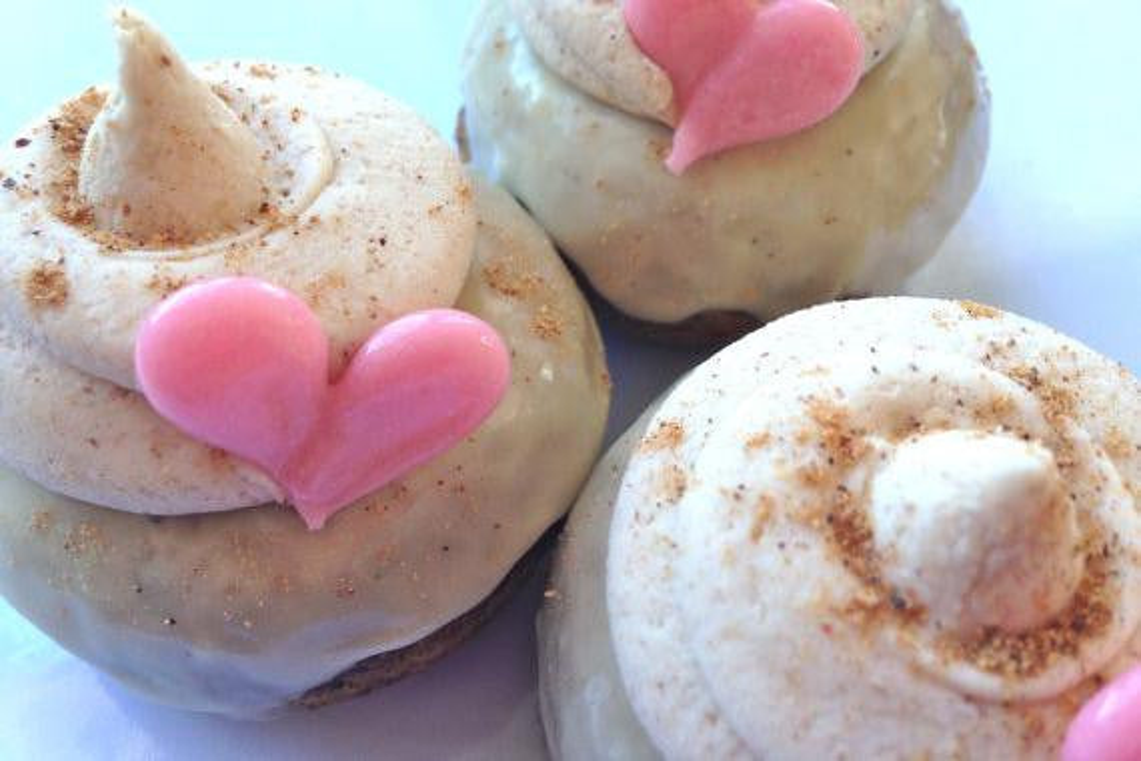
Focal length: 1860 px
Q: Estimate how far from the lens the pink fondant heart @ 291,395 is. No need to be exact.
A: 153 mm
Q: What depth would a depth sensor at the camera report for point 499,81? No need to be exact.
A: 198 mm
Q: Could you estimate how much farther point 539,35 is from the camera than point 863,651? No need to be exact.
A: 47 mm
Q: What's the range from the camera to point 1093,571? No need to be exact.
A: 146 mm
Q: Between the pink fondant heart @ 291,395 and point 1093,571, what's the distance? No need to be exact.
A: 66 mm
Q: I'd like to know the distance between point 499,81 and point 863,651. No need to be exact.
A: 81 mm
